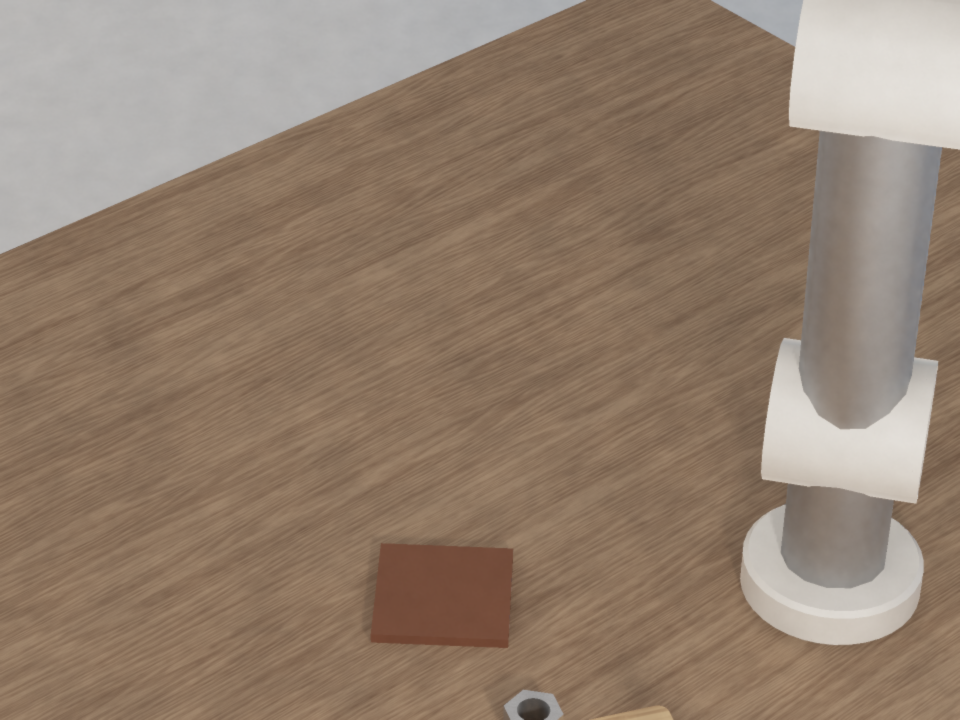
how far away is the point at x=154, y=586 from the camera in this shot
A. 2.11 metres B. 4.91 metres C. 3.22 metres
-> A.
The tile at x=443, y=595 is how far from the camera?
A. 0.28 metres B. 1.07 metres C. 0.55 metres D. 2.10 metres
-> D.
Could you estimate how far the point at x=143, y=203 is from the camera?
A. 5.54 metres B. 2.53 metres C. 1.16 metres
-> B.
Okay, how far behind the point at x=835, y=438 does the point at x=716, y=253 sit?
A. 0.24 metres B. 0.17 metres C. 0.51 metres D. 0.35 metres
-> C.
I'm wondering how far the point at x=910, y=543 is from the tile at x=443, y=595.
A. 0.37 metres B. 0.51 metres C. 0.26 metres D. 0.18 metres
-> A.
